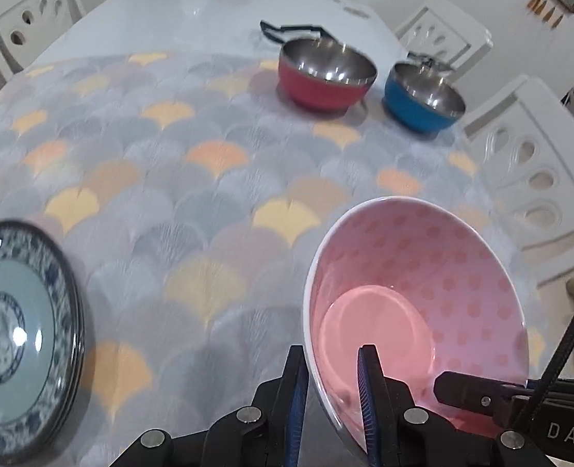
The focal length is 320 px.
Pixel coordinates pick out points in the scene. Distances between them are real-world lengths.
From the spot at pixel 425,286 to the spot at pixel 256,223 it is 140 mm.
In terms of distance to the camera, between the spot at pixel 425,286 and the spot at pixel 256,223 the larger belongs to the spot at pixel 256,223.
In camera coordinates, the cloth-covered worktop @ 170,197 has a depth of 254 mm.
